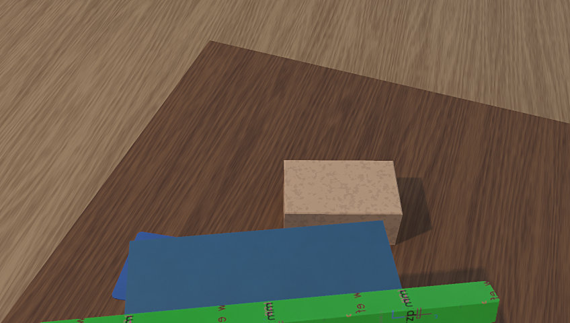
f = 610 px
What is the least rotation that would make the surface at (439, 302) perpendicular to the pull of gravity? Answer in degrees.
17

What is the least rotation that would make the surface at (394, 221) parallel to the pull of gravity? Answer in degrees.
0

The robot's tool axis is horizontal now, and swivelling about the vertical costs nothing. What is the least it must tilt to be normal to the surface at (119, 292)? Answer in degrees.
90

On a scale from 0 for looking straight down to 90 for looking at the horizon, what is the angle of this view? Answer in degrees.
43

